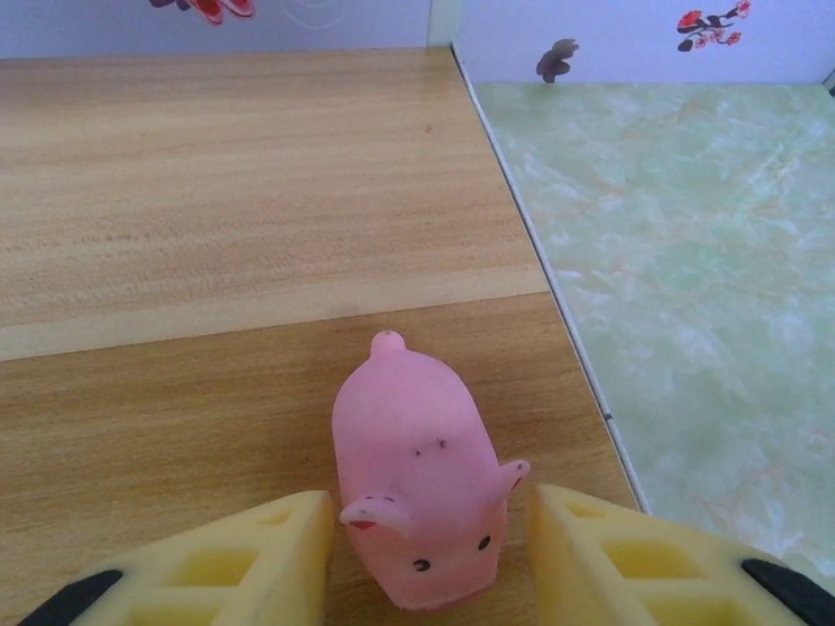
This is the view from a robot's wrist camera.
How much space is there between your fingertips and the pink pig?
Approx. 1.4 cm.

